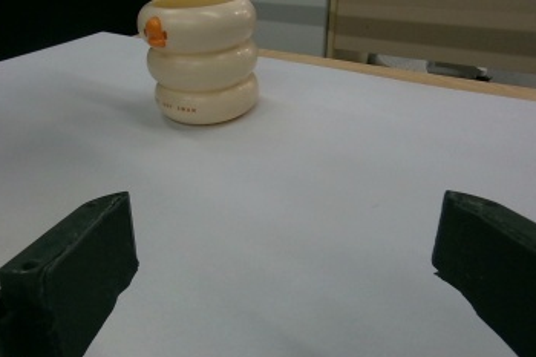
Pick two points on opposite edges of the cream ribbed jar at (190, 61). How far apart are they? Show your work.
Physical size: about 9.6 cm
Opposite edges: (147, 63), (256, 59)
Apparent size = sqrt((256 - 147)^2 + (63 - 59)^2) = 109 px
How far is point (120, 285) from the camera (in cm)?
8.1
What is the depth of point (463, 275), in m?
0.083
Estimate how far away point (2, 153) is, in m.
0.290
